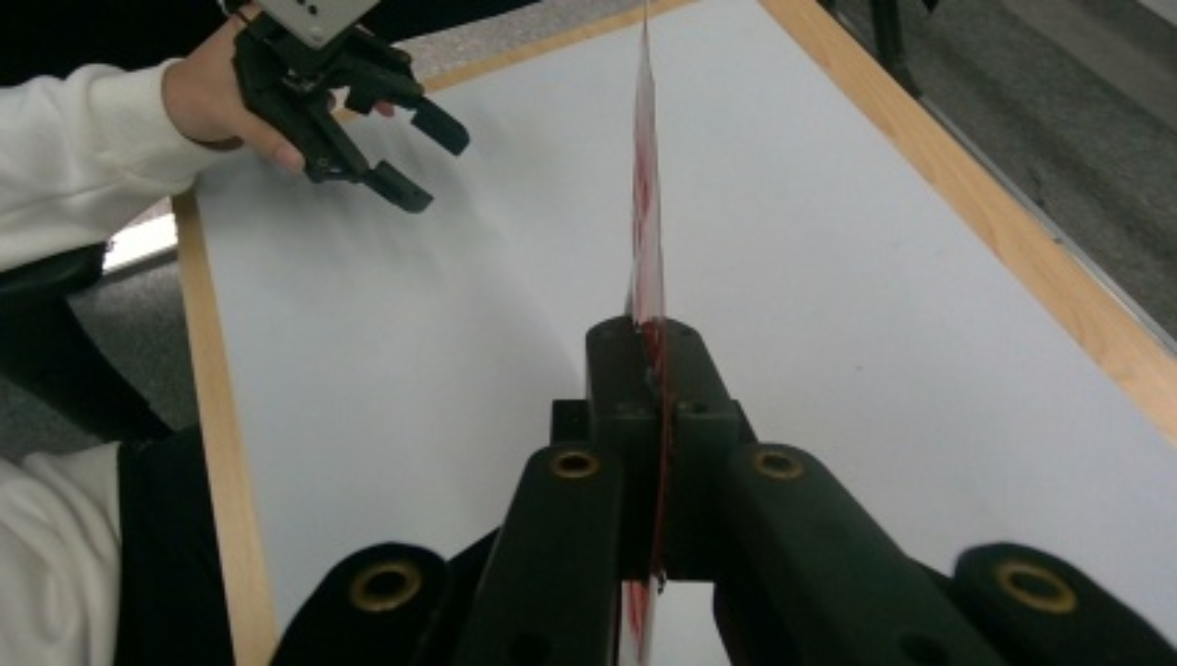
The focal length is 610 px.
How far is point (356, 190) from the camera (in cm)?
45.7
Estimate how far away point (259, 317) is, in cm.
41.1
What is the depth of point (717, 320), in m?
0.40
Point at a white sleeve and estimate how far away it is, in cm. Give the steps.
Position in the image: (95, 154)
Opposite edges: (72, 76), (115, 229)
Size in pixels = sqrt((115 - 72)^2 + (229 - 76)^2) = 159 px
True size: about 10.6 cm
Depth = focal length * true size / size in pixels = 610 * 10.6 / 159 = 40.7 cm
